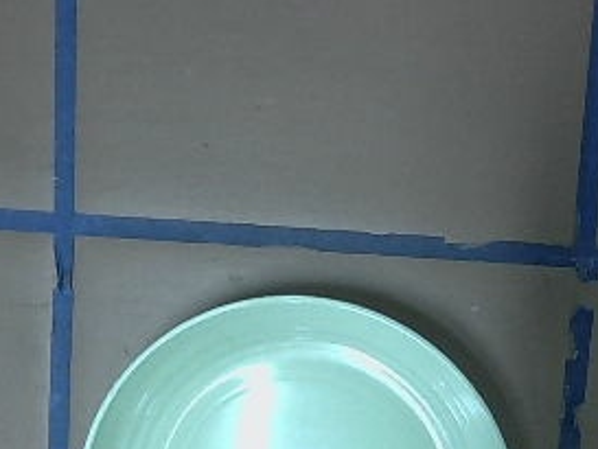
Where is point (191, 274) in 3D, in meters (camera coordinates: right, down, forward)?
(-0.050, 0.024, 0.479)

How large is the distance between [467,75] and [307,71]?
7.2cm

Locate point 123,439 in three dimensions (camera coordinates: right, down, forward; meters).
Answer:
(-0.082, 0.101, 0.472)

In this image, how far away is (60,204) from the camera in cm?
48.6

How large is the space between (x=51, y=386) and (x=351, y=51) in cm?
21.3

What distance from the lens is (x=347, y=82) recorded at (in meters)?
0.466

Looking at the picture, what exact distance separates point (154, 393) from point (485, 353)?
0.509 ft

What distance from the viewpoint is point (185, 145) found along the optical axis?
47.7 centimetres

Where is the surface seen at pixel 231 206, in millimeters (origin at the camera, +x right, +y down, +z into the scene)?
(-31, -8, 475)

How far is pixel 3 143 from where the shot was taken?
0.489m

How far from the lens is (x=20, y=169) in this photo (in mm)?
488

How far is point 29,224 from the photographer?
1.603 ft

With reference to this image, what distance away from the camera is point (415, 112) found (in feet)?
1.517

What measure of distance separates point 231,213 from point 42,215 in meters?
0.090

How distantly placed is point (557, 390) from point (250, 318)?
0.145m

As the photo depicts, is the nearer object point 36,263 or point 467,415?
point 467,415

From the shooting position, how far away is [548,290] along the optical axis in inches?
17.96

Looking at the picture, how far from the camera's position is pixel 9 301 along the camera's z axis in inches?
19.33

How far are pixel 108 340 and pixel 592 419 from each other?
23.1 centimetres
